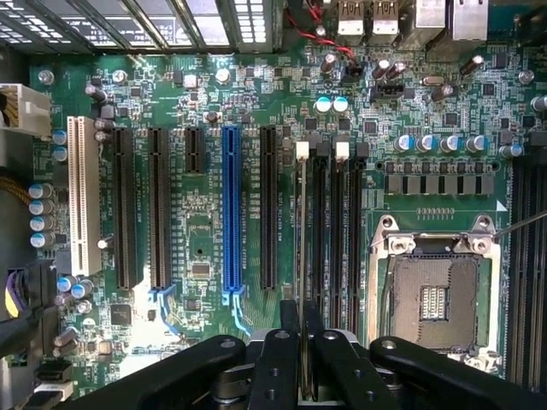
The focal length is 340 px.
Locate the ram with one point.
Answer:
(302, 255)

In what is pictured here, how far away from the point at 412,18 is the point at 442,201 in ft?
0.320

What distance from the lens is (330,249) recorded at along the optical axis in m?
0.191

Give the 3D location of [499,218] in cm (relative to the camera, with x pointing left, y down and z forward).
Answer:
(-13.0, 0.5, 19.1)

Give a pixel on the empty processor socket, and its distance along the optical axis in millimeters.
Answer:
(436,299), 193 millimeters

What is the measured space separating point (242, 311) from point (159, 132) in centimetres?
11.1

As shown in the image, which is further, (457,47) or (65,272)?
(65,272)

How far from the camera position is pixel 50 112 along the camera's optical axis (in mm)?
189

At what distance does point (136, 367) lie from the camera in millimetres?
198

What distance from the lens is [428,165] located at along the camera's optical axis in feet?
0.621

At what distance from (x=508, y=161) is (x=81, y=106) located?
24.5 centimetres

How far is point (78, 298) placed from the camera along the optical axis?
19.5 centimetres

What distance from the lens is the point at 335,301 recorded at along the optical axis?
0.192 metres

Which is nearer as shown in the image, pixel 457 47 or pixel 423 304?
pixel 457 47

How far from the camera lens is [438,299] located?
7.58 inches

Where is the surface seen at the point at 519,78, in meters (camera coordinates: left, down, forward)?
(-0.138, -0.074, 0.187)

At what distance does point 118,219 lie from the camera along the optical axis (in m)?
0.183

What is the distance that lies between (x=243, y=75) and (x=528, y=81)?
0.160 metres
